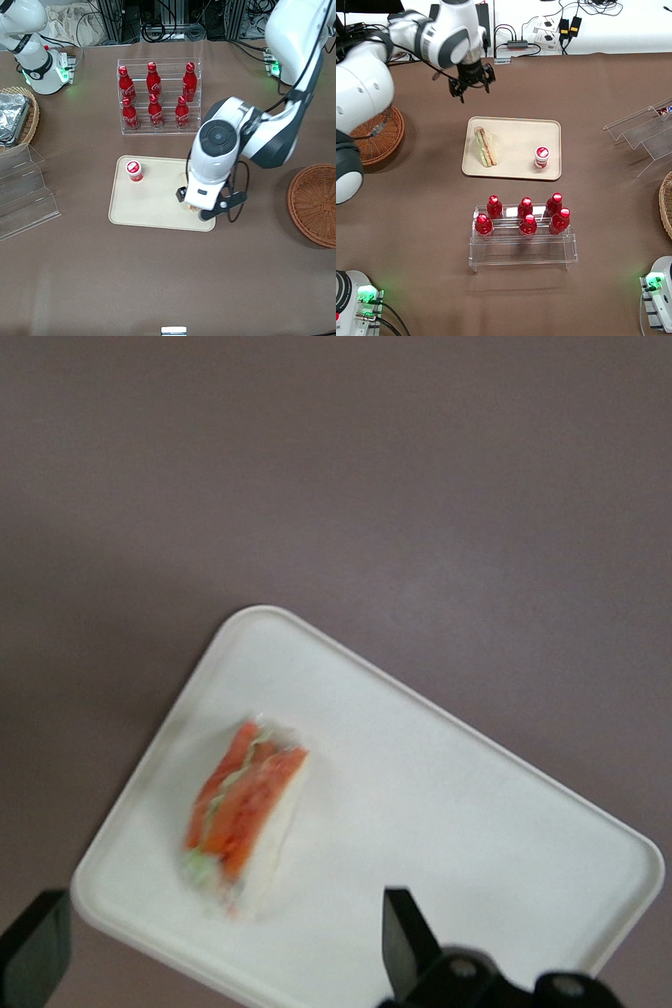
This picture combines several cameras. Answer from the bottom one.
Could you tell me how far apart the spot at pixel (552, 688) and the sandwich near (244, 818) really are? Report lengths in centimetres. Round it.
Roughly 24 cm.
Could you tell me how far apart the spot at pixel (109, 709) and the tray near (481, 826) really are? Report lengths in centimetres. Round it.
Roughly 28 cm.
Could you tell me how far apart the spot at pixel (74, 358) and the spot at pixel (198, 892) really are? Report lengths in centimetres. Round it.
Roughly 37 cm.
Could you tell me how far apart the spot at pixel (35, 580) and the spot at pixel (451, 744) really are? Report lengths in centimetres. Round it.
Roughly 31 cm.
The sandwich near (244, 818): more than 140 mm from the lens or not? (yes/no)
Yes
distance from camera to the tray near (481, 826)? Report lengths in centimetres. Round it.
Roughly 40 cm from the viewpoint.
